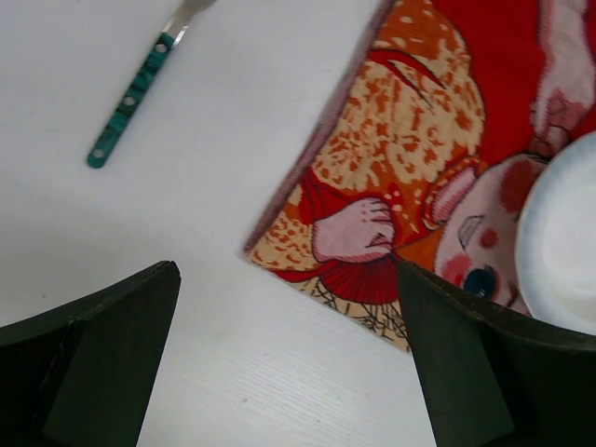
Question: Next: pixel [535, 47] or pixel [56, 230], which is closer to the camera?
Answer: pixel [56, 230]

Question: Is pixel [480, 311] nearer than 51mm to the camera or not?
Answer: Nope.

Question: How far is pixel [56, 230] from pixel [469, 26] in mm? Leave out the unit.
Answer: 379

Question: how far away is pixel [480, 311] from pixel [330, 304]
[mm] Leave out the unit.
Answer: 228

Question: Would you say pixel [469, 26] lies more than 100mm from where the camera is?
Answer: Yep.

